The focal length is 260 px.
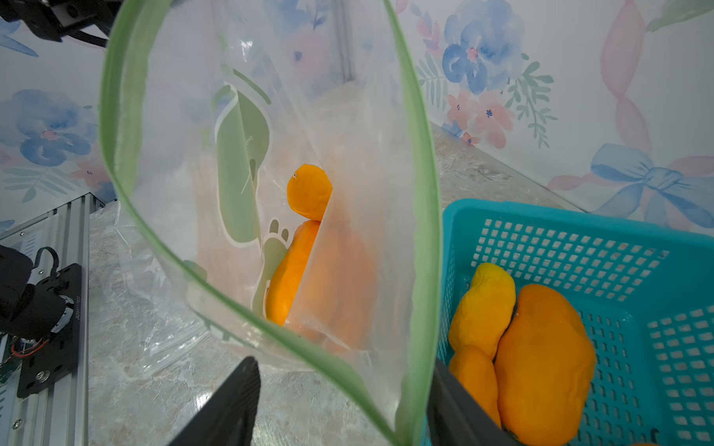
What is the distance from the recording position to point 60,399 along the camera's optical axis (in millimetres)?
336

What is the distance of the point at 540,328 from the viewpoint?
283 millimetres

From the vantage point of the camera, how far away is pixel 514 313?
31.6 centimetres

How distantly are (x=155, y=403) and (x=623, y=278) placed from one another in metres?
0.58

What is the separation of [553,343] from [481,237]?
0.406ft

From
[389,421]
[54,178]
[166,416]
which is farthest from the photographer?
[54,178]

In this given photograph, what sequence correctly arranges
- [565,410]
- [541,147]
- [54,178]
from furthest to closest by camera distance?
[54,178] > [541,147] > [565,410]

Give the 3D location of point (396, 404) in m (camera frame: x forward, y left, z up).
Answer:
(0.081, -0.012, -0.051)

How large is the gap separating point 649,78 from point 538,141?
0.458ft

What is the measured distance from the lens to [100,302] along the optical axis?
1.366 feet

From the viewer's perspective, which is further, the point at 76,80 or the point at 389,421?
the point at 76,80

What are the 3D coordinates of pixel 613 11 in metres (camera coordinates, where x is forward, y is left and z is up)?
(0.314, -0.293, 0.225)

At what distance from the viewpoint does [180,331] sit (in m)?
0.37

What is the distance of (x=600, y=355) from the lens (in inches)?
12.37

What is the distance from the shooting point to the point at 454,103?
0.55 metres

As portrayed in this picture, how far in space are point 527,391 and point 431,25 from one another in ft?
1.82

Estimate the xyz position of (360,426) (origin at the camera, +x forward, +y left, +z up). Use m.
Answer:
(0.293, -0.003, -0.208)

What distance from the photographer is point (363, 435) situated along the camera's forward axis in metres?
0.29

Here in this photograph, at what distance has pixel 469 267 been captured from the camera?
1.219 feet

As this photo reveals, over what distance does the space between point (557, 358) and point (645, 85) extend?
314 millimetres

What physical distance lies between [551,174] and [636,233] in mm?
203

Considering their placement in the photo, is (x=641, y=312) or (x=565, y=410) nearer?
(x=565, y=410)
